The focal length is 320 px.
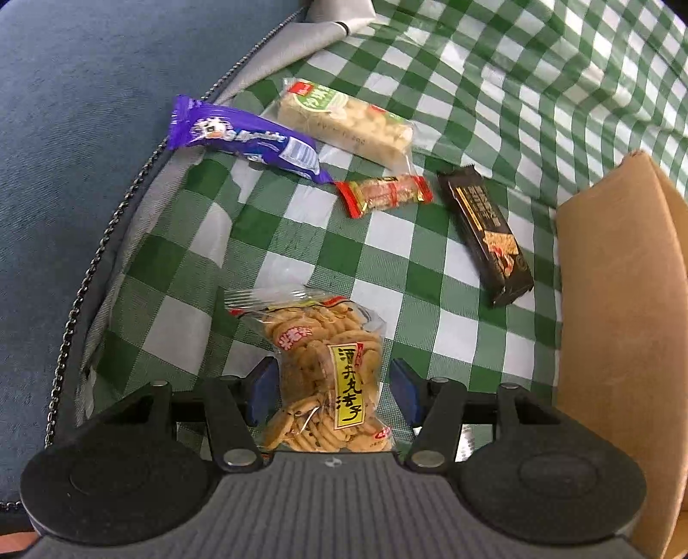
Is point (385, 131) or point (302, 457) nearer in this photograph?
point (302, 457)

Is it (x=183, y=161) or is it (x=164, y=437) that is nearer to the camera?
(x=164, y=437)

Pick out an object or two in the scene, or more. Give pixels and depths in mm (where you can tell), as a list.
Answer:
- small red candy (383,194): 217 mm
- blue cushion (78,142)
- clear cracker bag (320,374)
- pale rice bar (344,123): 215 mm
- cardboard box (619,310)
- green checked cloth (430,267): 219 mm

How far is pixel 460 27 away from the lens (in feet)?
1.000

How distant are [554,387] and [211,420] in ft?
0.853

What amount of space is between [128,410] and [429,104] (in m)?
0.334

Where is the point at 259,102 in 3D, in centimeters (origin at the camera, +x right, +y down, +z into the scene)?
(-6.1, -14.9, 22.1)

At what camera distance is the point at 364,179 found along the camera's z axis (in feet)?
0.761

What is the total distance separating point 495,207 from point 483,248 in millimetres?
49

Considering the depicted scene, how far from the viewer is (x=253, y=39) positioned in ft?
0.700

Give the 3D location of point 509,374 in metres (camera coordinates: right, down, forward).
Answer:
(0.129, 0.065, 0.206)

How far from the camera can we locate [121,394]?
0.426 feet

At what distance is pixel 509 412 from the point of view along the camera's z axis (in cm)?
7.3

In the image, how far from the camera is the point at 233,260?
18.9cm

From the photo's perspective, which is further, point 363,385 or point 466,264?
point 466,264

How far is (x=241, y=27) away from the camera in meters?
0.184

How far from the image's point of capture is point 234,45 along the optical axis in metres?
0.191

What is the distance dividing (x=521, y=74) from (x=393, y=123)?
29.2cm
